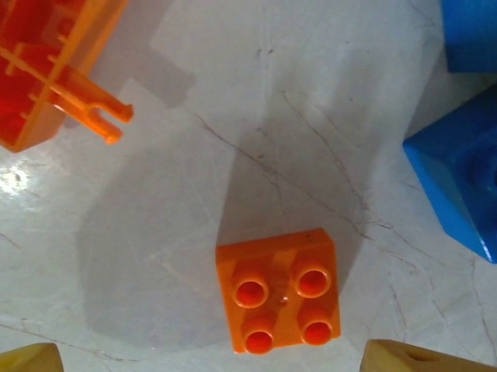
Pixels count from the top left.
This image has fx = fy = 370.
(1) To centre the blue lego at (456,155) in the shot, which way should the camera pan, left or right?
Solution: right
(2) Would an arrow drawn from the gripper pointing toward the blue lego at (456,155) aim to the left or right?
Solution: right
